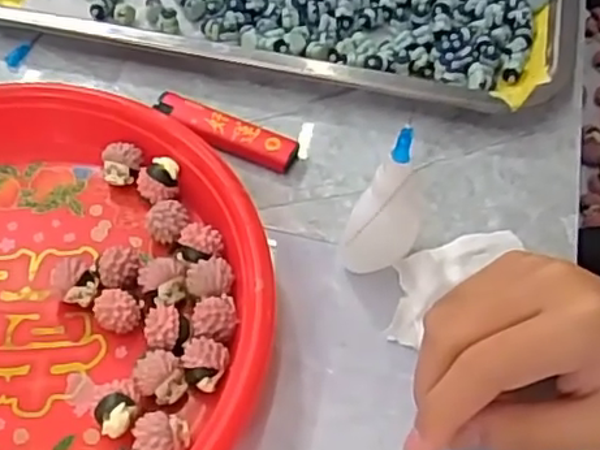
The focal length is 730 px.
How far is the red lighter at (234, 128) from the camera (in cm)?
37.2
